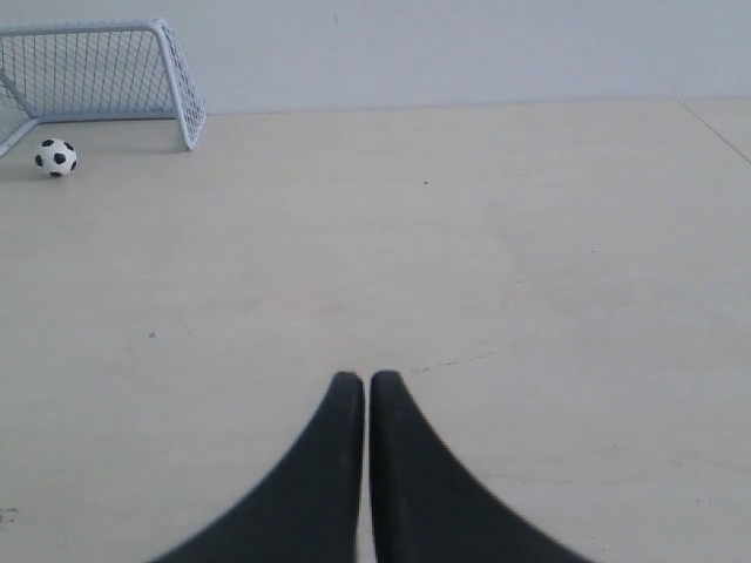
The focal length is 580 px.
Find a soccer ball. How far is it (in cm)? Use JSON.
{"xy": [55, 157], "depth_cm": 53.7}
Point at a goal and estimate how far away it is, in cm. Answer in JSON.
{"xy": [100, 70], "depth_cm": 61.1}
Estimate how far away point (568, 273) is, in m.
0.419
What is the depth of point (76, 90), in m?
0.625
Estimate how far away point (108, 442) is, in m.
0.316
